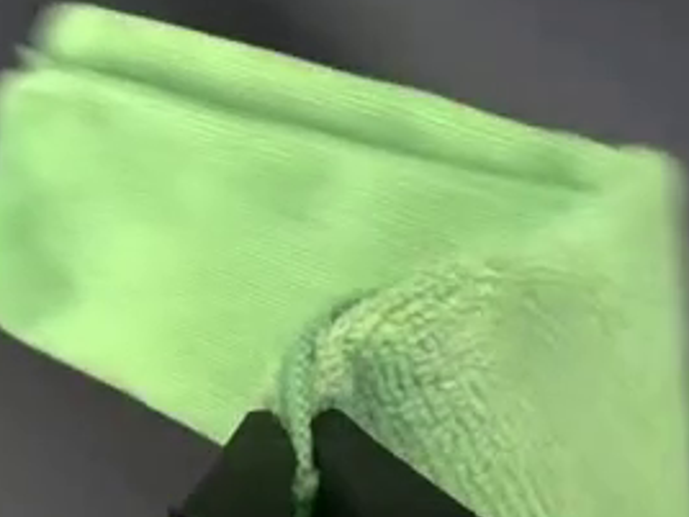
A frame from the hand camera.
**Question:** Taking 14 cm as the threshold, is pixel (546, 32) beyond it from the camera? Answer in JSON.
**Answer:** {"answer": true}

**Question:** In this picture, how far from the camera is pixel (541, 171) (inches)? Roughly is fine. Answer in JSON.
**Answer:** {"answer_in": 8}

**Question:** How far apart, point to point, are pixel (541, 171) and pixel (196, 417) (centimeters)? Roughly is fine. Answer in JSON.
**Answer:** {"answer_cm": 11}

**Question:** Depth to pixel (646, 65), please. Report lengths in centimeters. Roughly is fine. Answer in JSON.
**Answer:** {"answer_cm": 21}

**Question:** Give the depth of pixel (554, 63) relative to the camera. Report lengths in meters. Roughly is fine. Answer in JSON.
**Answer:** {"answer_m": 0.22}

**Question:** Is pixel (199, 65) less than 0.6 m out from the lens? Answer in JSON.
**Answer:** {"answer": true}

